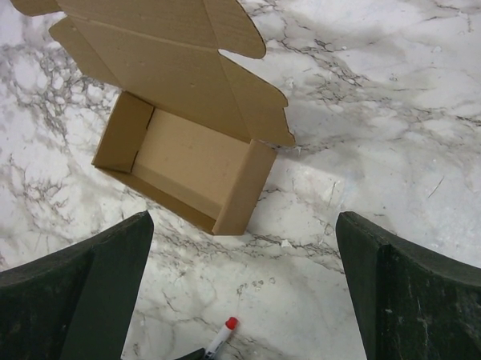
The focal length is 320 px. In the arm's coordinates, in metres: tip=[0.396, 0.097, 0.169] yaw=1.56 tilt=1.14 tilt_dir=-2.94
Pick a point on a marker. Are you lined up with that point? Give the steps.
Marker: at (232, 322)
Going straight down, the gripper lands at: (318, 230)
Offset right in the image ~ -0.086 m
Offset up in the image ~ -0.084 m
Image right, in the arm's axes = (cos(yaw), sin(yaw)) = (cos(1.56), sin(1.56)) = (0.011, 1.000)
Image up, in the arm's axes = (-sin(yaw), cos(yaw)) = (-1.000, 0.011)
Move = offset right * image right + offset up * image up = -0.086 * (0.011, 1.000) + (-0.084) * (-1.000, 0.011) = (0.083, -0.087) m
New position = tip + move = (0.396, 0.097) + (0.083, -0.087) = (0.479, 0.010) m
Length of the move = sqrt(0.083**2 + (-0.087)**2) = 0.120 m
Lined up (within 0.02 m)? 0.120 >= 0.02, so no
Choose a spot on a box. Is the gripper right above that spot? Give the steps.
Box: at (212, 149)
Going straight down, the gripper lands at: (318, 230)
Offset right in the image ~ -0.111 m
Offset up in the image ~ 0.092 m
Image right, in the arm's axes = (cos(yaw), sin(yaw)) = (cos(1.56), sin(1.56)) = (0.011, 1.000)
Image up, in the arm's axes = (-sin(yaw), cos(yaw)) = (-1.000, 0.011)
Move = offset right * image right + offset up * image up = -0.111 * (0.011, 1.000) + 0.092 * (-1.000, 0.011) = (-0.093, -0.110) m
New position = tip + move = (0.396, 0.097) + (-0.093, -0.110) = (0.303, -0.013) m
Length of the move = sqrt((-0.093)**2 + (-0.110)**2) = 0.144 m
Lined up (within 0.02 m)? 0.144 >= 0.02, so no
